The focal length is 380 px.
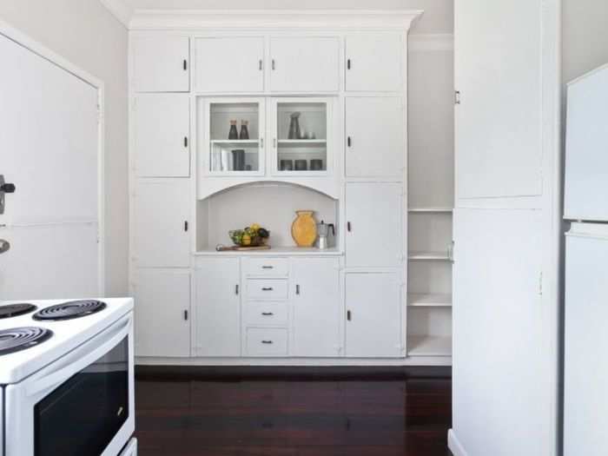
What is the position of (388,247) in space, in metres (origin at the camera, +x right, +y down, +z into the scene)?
(0.67, 0.15, 2.98)

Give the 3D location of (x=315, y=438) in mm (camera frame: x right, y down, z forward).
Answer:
(65, 1161, 2080)

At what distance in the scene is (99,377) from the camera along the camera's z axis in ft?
3.63

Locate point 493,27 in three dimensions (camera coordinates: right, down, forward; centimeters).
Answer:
(77, -81, 153)

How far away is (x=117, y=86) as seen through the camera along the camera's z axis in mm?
2811

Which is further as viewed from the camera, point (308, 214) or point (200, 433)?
point (308, 214)

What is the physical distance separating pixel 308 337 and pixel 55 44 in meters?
2.52

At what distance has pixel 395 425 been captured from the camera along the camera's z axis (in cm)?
219

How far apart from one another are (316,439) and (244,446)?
0.39 m

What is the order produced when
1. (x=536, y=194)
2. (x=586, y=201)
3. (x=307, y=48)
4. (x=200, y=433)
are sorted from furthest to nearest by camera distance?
(x=307, y=48), (x=200, y=433), (x=536, y=194), (x=586, y=201)

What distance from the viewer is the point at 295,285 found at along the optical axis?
117 inches

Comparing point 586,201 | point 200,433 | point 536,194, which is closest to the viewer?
point 586,201

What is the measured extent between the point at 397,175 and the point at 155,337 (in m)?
2.30

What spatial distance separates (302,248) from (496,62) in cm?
205

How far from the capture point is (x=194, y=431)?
7.02ft

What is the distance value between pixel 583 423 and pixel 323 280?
201cm

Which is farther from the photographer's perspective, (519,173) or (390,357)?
(390,357)

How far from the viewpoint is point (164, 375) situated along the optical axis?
2.85 metres

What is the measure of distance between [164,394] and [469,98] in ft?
8.43

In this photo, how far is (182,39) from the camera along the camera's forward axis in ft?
9.70

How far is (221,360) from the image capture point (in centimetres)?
301

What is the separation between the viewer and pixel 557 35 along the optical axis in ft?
3.83

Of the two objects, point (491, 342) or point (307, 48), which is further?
point (307, 48)
